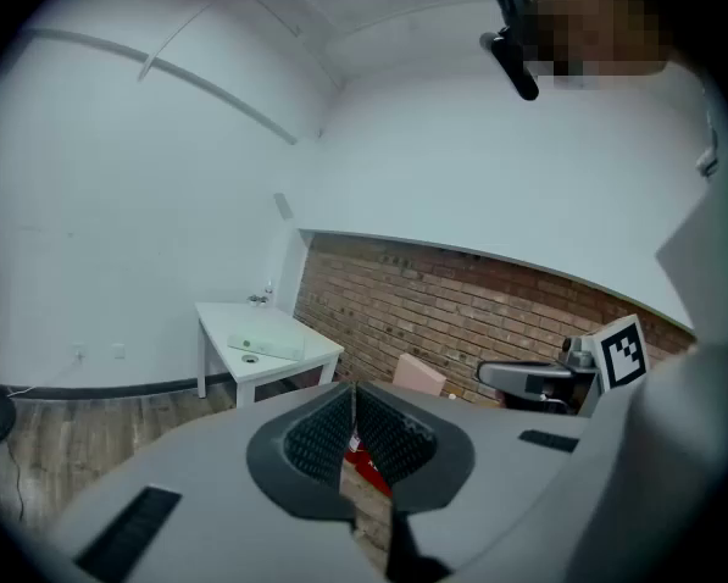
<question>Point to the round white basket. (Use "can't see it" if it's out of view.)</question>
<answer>can't see it</answer>
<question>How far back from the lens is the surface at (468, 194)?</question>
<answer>79.0 cm or so.</answer>
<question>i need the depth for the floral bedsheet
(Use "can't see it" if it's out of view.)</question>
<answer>can't see it</answer>
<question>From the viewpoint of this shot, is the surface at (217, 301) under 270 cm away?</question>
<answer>Yep.</answer>
